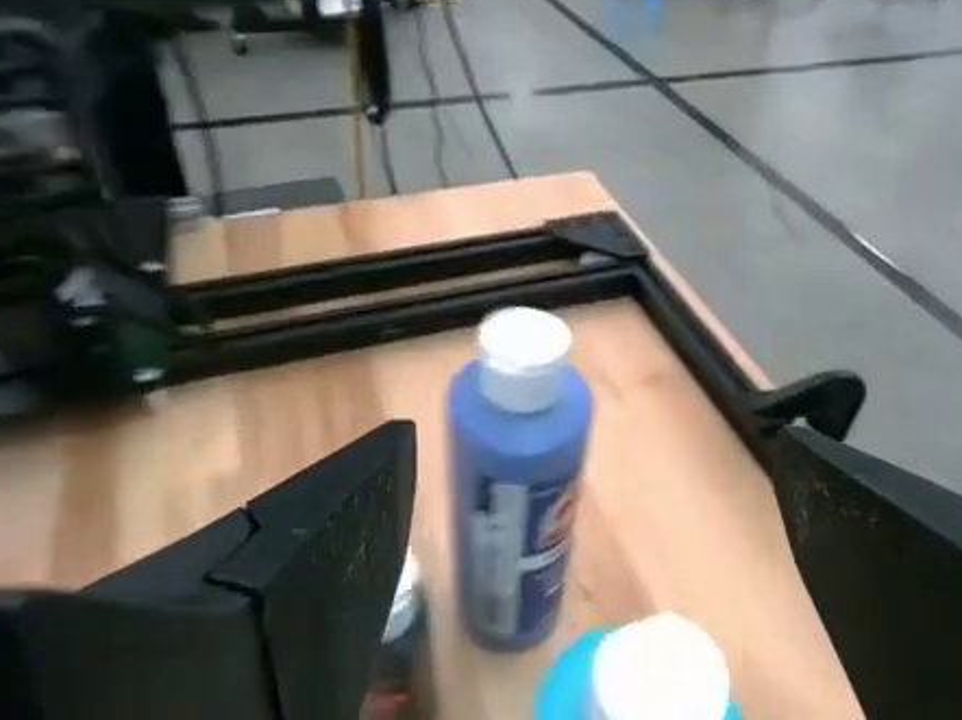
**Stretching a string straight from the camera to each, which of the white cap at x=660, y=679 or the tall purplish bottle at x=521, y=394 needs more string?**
the tall purplish bottle

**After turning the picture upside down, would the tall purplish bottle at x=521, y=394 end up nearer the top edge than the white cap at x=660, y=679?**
no

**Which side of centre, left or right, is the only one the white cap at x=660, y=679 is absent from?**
left

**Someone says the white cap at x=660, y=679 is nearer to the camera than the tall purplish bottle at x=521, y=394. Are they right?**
yes

